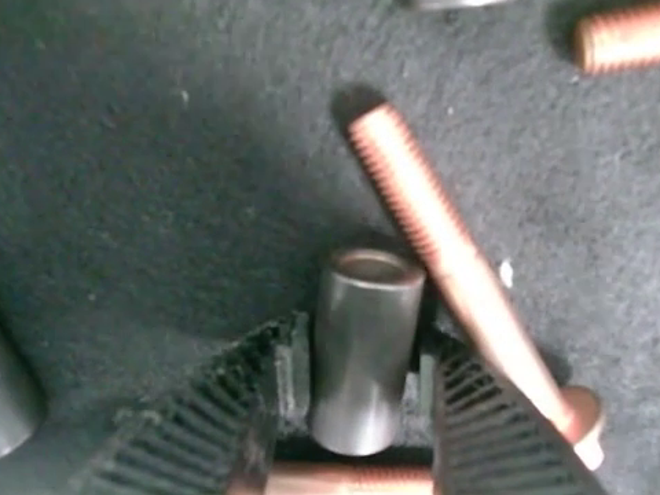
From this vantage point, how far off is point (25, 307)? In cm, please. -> The depth is 15.0 cm.
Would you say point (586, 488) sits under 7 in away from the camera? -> yes
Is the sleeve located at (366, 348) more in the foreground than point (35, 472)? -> yes
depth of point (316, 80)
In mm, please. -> Looks like 125 mm.
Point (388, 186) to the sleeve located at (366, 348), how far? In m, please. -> 0.034 m
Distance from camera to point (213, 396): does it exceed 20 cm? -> no
